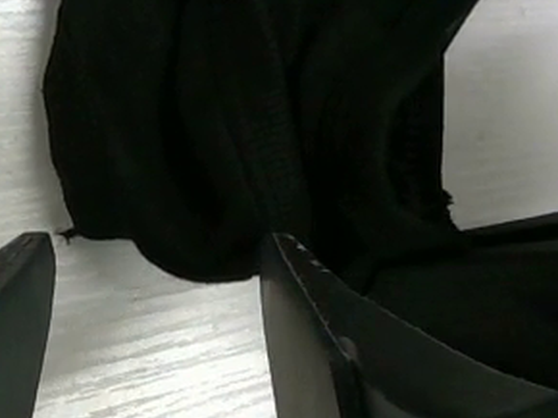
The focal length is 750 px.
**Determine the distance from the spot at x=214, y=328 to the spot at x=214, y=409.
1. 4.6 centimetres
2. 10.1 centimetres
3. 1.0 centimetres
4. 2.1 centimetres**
4.

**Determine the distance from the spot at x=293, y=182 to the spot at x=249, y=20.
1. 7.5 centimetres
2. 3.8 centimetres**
2.

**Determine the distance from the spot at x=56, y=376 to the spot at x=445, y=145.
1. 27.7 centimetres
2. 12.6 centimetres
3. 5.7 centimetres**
2.

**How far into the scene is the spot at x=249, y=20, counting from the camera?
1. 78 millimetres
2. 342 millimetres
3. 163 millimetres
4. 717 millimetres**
3.

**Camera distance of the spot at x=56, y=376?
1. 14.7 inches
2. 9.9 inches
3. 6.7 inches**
3.

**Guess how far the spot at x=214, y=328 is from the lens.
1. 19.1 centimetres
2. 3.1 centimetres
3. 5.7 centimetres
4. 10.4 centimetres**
1.

